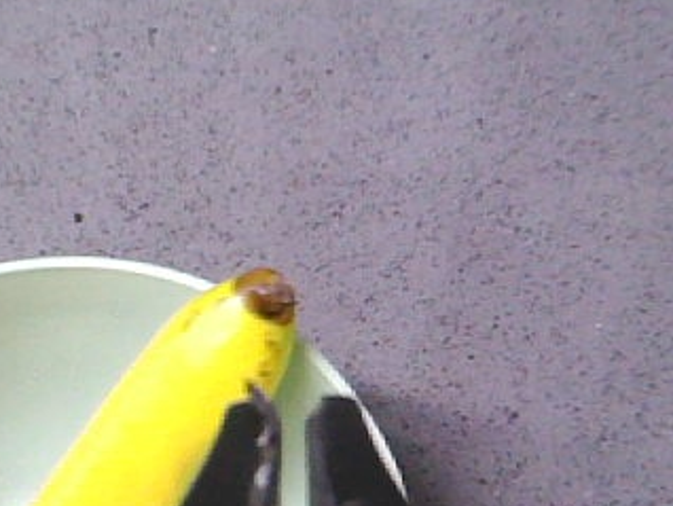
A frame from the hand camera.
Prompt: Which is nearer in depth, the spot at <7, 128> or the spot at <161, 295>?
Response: The spot at <161, 295>.

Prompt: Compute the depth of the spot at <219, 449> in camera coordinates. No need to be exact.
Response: 4 inches.

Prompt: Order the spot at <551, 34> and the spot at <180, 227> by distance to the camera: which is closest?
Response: The spot at <180, 227>.

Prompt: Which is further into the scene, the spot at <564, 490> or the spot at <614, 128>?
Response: The spot at <614, 128>.

